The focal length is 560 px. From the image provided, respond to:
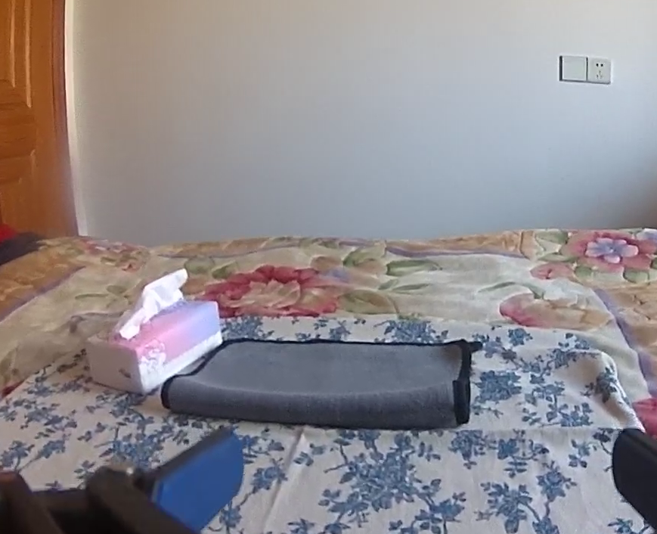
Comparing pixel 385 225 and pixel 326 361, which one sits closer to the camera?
pixel 326 361

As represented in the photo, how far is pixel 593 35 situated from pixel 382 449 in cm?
148.1

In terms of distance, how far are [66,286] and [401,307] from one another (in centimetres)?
57.4

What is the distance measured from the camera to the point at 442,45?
153.3 centimetres

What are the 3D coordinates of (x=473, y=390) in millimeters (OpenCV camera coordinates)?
(130, 112, 486)

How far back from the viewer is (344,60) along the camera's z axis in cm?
161.5

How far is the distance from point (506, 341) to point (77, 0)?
195.7 centimetres

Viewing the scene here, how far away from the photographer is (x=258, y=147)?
1.755 meters

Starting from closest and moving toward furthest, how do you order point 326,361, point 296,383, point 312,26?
point 296,383
point 326,361
point 312,26

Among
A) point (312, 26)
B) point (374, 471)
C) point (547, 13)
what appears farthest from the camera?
point (312, 26)

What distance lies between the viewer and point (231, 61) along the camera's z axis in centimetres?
169.5

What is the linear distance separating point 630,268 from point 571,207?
0.801 metres

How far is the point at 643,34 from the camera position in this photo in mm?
1362

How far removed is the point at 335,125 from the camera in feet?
5.506

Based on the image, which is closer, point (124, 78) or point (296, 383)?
point (296, 383)

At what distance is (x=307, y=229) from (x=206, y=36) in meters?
0.723

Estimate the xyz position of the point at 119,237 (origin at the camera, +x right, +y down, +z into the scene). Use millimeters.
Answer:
(-781, -114, 1983)

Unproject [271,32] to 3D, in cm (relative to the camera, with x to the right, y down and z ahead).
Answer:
(-19.8, -72.5, 164.0)

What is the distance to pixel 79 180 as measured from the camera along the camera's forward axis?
1.945 metres

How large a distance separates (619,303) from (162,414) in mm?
604

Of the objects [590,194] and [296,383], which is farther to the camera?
[590,194]

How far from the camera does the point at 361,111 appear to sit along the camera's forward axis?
1645 millimetres

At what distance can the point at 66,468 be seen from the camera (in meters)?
0.395
